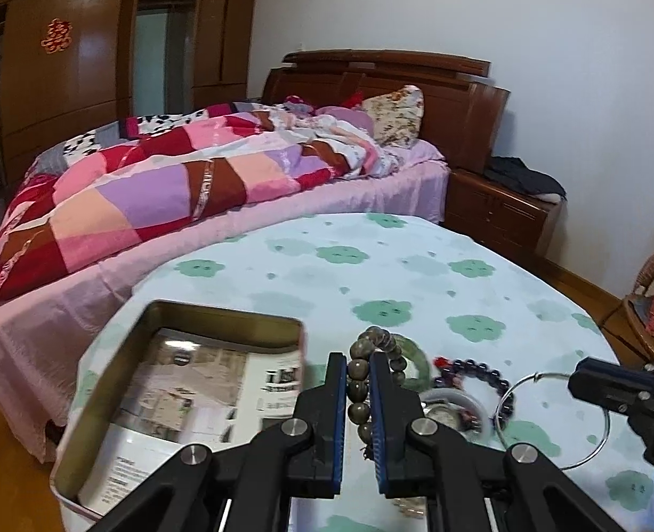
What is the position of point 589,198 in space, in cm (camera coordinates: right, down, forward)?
(132.0, -36.0, 124.6)

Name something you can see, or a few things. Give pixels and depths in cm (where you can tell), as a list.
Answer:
- printed sheet [180,390]: 24.0 cm
- nightstand [505,214]: 131.0 cm
- open tin box [83,417]
- patchwork quilt [164,192]: 77.0 cm
- thin silver bangle [553,422]
- brown bead bracelet [356,393]

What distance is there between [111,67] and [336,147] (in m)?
2.517

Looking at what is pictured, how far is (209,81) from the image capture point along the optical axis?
274.9 cm

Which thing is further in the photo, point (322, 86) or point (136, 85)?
point (136, 85)

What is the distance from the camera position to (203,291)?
356mm

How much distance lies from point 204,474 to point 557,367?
34.6 cm

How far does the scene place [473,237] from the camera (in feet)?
4.832

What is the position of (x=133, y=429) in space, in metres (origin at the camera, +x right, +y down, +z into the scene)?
(-0.151, 0.121, 0.195)

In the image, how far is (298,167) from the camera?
43.35 inches

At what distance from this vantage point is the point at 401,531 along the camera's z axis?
156 mm

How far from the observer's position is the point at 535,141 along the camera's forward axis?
137.2cm

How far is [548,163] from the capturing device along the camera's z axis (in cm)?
136.2

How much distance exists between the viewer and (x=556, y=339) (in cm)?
30.5

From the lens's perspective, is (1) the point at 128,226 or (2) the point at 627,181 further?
(2) the point at 627,181

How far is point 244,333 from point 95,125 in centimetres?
311.3

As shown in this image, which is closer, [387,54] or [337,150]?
[337,150]

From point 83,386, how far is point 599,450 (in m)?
0.467
